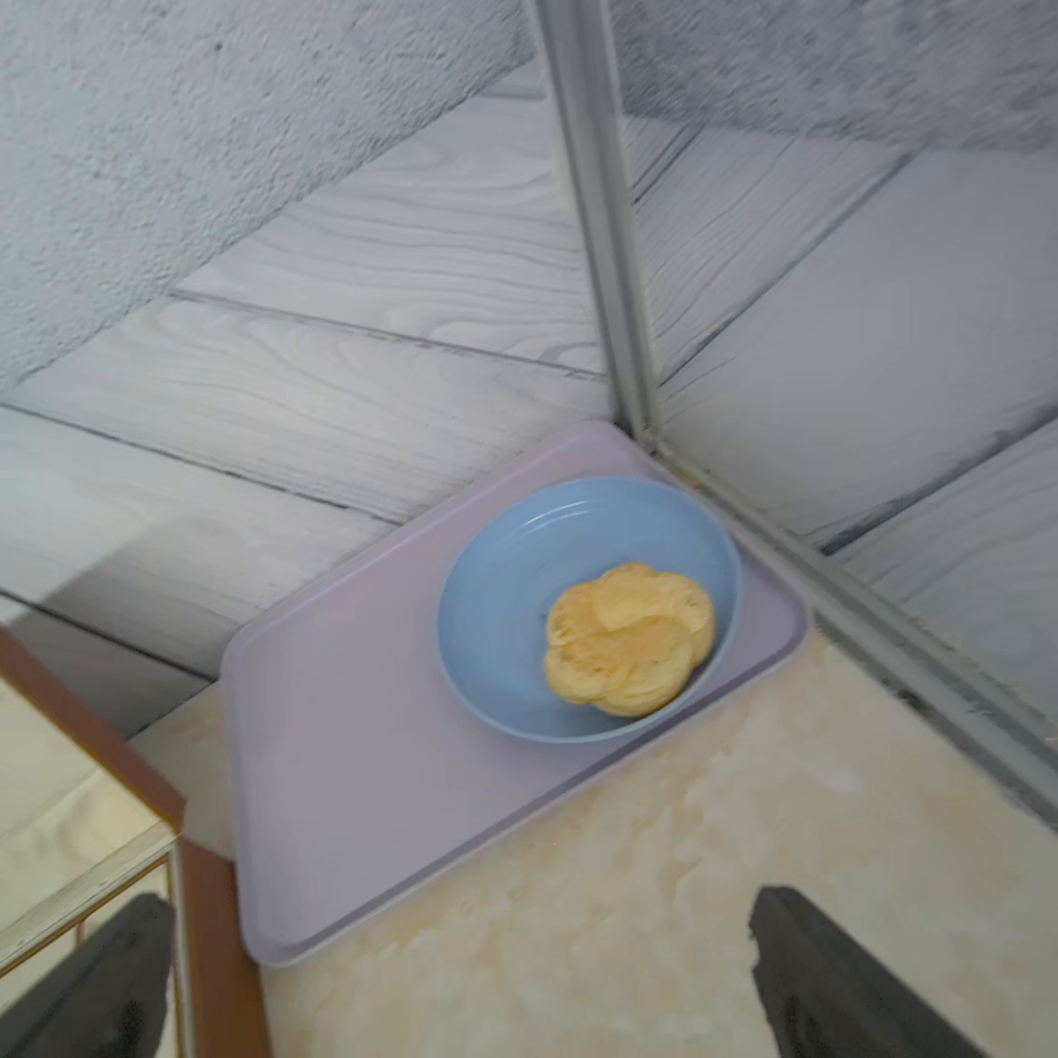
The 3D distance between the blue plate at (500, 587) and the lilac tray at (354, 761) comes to 149 mm.
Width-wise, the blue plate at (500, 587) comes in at 192 mm.
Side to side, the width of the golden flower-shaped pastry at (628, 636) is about 87 mm.
